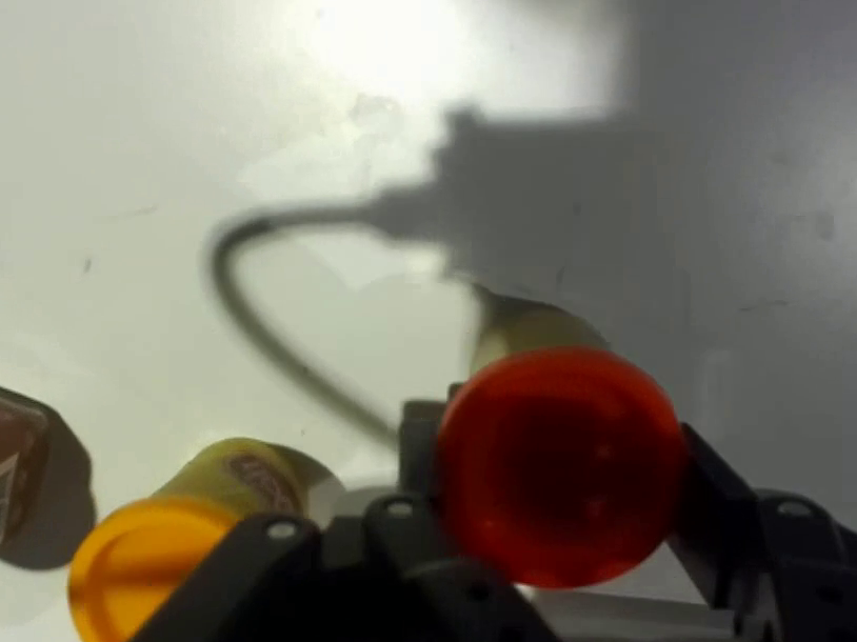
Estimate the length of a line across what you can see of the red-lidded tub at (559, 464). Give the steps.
Actual size: about 4.8 cm
Edges: (443, 418), (680, 486)
Size in the image = sqrt((680 - 443)^2 + (486 - 418)^2) = 247 px
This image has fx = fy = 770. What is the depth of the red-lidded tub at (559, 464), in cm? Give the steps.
Distance = focal length * actual size / size in the image = 770 * 4.8 / 247 = 15.0 cm
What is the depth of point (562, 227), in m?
0.20
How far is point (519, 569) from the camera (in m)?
0.15
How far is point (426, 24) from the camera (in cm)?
18.3
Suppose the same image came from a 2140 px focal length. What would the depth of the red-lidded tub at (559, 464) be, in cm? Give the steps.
Distance = focal length * actual size / size in the image = 2140 * 4.8 / 247 = 41.6 cm
